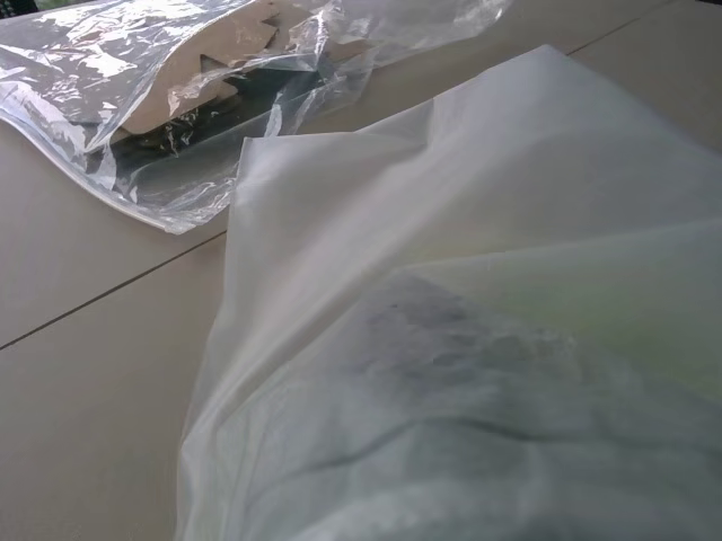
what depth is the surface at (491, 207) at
167 millimeters
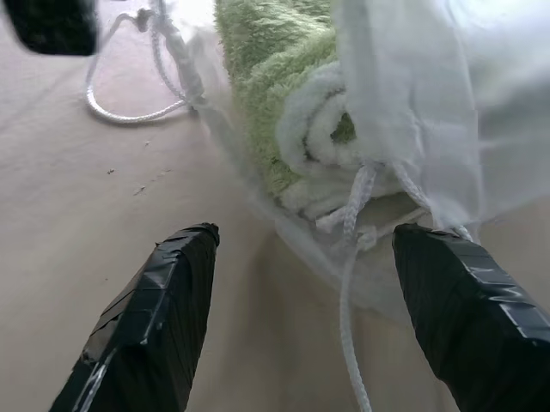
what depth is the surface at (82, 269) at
114 millimeters
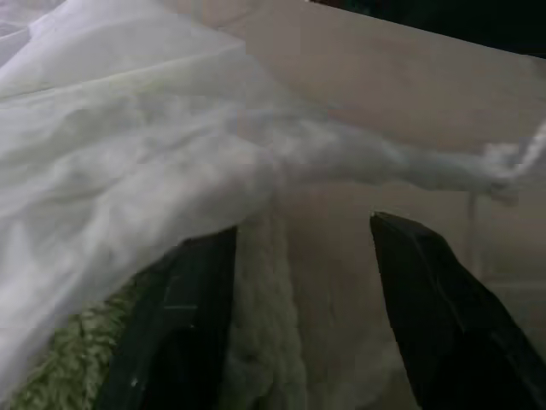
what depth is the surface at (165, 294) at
61 millimeters
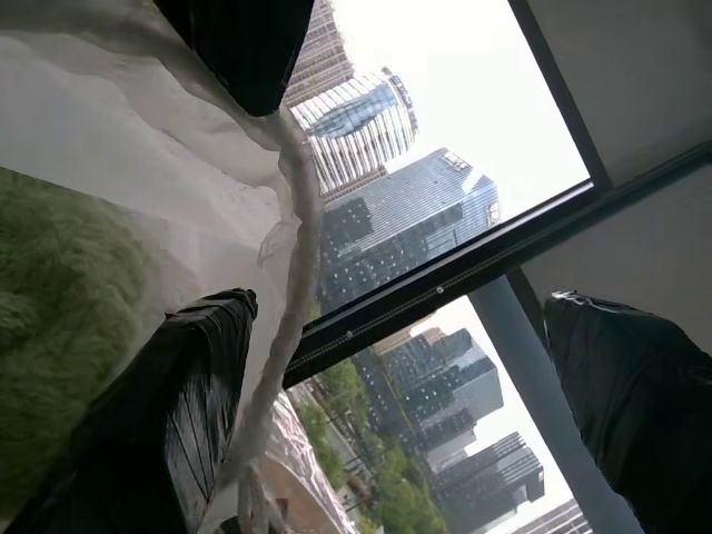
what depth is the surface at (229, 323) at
89 millimeters
